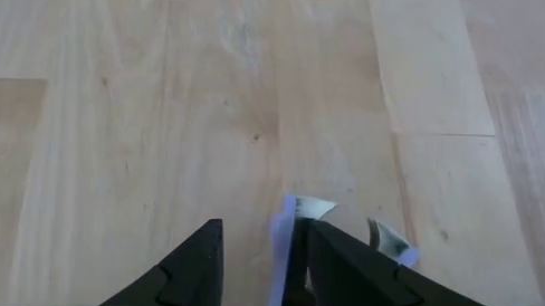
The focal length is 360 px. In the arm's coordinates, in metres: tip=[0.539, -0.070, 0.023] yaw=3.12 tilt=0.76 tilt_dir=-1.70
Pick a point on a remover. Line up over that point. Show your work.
Remover: at (285, 256)
Going straight down, the gripper lands at: (253, 243)
Error right in the image ≈ 0.011 m
Error up in the image ≈ -0.005 m
Image right, in the arm's axes = (cos(yaw), sin(yaw)) = (cos(3.12), sin(3.12)) = (-1.000, 0.022)
Image up, in the arm's axes = (-sin(yaw), cos(yaw)) = (-0.022, -1.000)
Move = error right · image right + error up · image up = 0.011 · (-1.000, 0.022) + (-0.005) · (-0.022, -1.000) = (-0.011, 0.005) m
Target = tip + move = (0.539, -0.070) + (-0.011, 0.005) = (0.528, -0.065) m
Length of the move = √((-0.011)² + 0.005²) = 0.012 m
Lined up before the move (within 0.02 m)? 0.012 < 0.02, so yes
